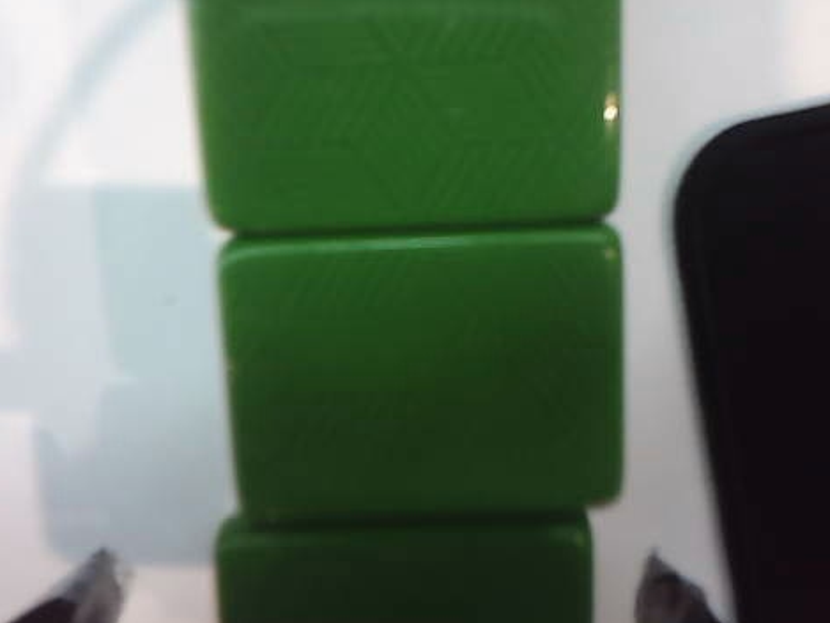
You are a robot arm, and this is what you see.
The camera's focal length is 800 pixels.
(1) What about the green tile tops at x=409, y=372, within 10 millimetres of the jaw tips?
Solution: No.
